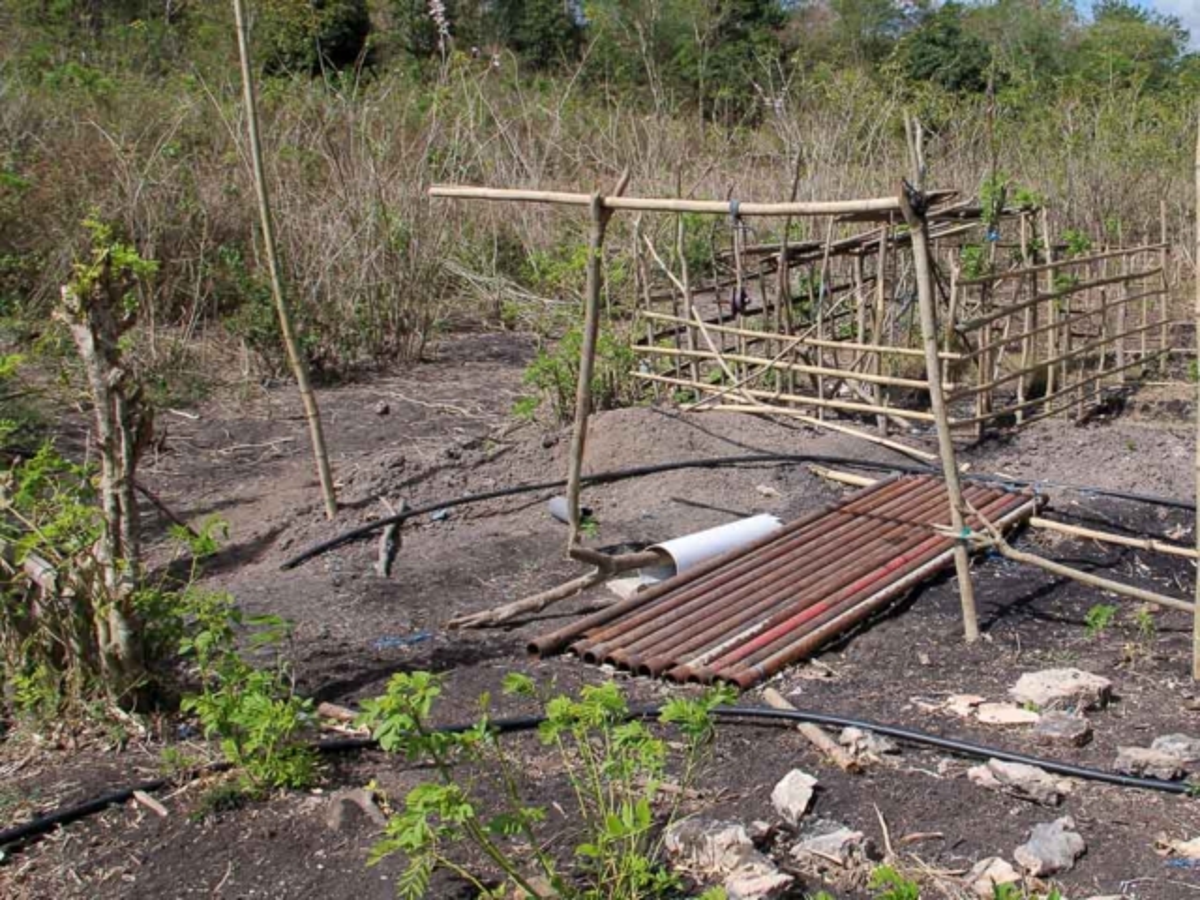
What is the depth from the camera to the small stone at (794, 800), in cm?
292.4
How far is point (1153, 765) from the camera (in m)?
3.03
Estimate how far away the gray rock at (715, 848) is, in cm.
265.8
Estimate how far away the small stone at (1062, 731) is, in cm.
326.2
